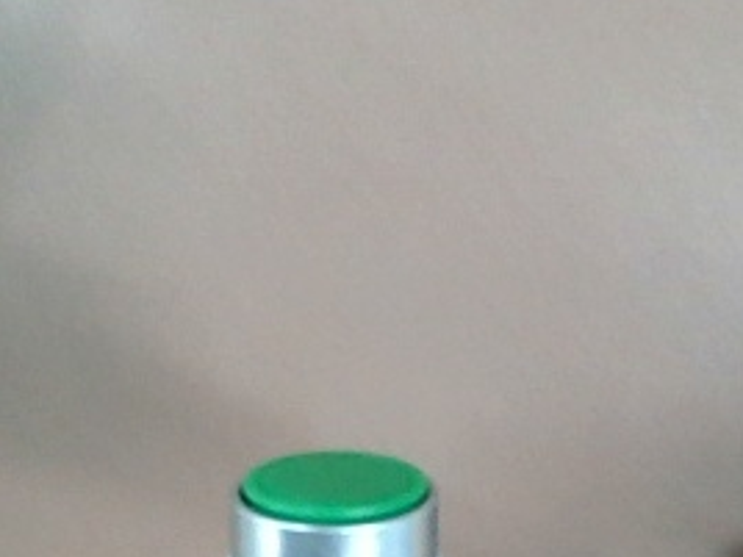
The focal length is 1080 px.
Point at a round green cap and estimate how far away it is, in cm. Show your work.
Position in the image: (314, 486)
Endpoints: (242, 487), (431, 487)
Span in the image = 431 - 242 = 189 px
Actual span ≈ 2.4 cm
Depth = focal length · actual span / span in the image = 1080 · 2.4 / 189 = 13.7 cm
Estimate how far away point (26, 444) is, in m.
0.322
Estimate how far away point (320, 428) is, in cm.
32.1
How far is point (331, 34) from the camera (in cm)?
30.2
